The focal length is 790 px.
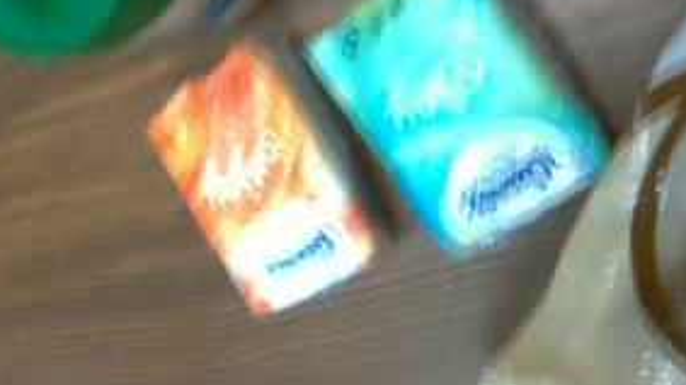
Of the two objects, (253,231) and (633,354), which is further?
(253,231)

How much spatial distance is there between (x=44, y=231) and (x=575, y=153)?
0.701 feet

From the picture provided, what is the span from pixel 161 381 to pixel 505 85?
0.190m

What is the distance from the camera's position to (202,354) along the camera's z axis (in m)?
0.301

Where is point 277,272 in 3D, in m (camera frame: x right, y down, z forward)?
(-0.021, 0.025, 0.241)

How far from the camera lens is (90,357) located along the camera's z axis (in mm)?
323

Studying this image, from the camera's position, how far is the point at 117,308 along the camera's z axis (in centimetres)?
31.0

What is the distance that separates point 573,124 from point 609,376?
0.207ft

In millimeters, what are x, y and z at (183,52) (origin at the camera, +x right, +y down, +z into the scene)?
(-55, -48, 267)

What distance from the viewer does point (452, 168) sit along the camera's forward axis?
214 millimetres

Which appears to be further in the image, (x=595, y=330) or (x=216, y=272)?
(x=216, y=272)

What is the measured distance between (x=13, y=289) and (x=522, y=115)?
0.772ft

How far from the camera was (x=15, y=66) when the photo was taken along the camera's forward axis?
295mm

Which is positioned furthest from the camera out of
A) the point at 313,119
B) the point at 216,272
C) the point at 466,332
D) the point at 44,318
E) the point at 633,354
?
the point at 44,318

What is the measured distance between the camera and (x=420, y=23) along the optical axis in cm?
20.3

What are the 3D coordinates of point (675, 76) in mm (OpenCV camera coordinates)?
(77, -27, 192)

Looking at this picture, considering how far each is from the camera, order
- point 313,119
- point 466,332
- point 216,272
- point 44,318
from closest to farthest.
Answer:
1. point 313,119
2. point 466,332
3. point 216,272
4. point 44,318

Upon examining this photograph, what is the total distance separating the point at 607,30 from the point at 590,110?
2.2cm

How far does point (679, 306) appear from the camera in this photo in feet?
0.637

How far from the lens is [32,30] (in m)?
0.184

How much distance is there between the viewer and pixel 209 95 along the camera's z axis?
0.769ft

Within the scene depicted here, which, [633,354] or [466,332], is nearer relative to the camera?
[633,354]

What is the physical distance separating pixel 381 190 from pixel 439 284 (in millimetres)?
36
